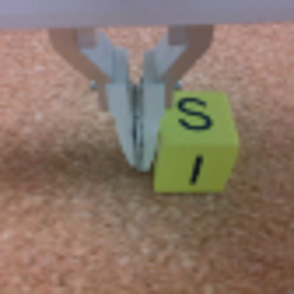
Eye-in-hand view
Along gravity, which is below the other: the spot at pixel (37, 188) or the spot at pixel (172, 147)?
the spot at pixel (37, 188)

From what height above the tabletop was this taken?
14.8 cm

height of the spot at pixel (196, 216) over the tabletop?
0.0 cm

